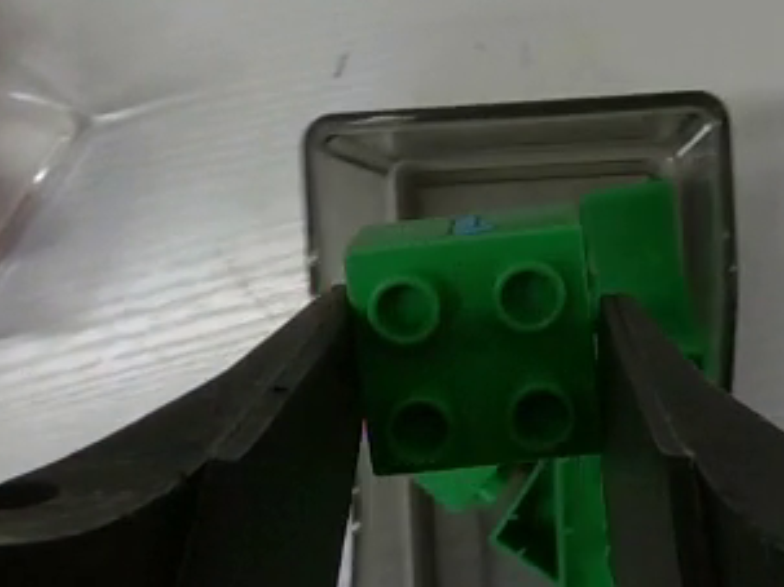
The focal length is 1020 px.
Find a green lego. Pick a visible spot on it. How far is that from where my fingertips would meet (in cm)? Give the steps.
Where the fingertips would meet: pixel (479, 317), depth: about 14.9 cm
Green lego: pixel (477, 311), depth: about 13.5 cm
Forward = object depth - fingertip depth = 13.5 - 14.9 = -1.4 cm
Right of the fingertips: about 0.0 cm
Down from the fingertips: about -0.3 cm
Total distance = sqrt(forward^2 + right^2 + down^2) = sqrt((-1.4)^2 + 0.0^2 + (-0.3)^2) = 1.4 cm
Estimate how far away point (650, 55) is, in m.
0.251
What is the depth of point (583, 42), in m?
0.253
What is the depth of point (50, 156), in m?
0.262
